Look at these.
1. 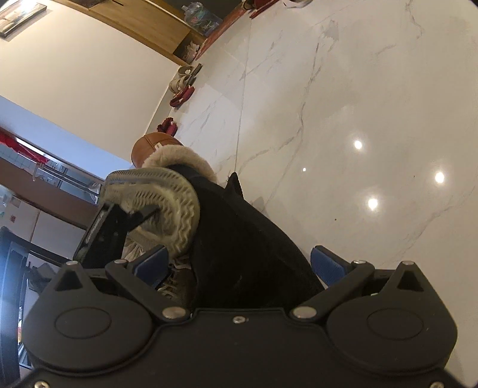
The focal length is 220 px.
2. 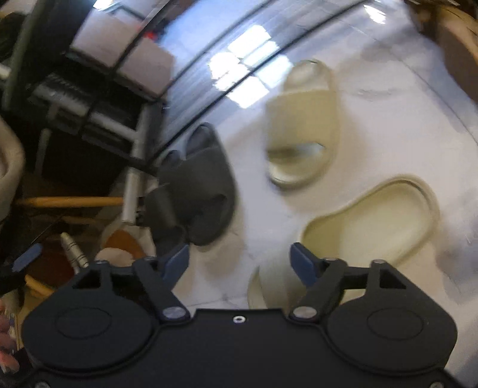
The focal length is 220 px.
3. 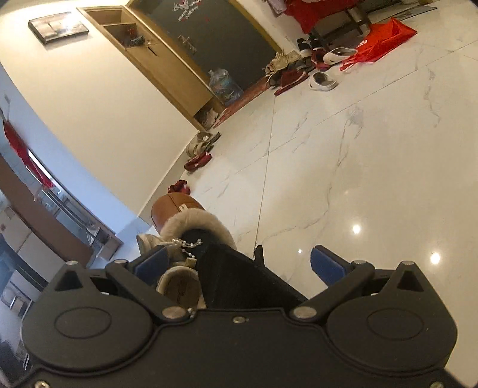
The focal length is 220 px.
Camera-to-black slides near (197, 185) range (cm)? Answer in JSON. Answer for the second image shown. {"result_cm": 38.1}
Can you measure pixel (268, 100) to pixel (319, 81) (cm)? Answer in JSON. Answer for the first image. {"result_cm": 13.9}
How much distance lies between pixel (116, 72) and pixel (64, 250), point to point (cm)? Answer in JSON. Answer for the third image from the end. {"result_cm": 220.1}
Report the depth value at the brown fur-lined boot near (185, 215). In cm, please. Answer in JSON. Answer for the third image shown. {"result_cm": 40.7}
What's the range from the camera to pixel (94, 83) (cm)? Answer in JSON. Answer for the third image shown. {"result_cm": 117.6}
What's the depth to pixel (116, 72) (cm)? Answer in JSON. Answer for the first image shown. {"result_cm": 118.1}
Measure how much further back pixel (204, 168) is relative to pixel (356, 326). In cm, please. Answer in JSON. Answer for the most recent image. {"result_cm": 112.7}
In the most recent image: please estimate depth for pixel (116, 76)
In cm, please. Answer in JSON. {"result_cm": 135.4}
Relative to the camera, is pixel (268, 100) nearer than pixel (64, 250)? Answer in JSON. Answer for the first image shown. {"result": true}
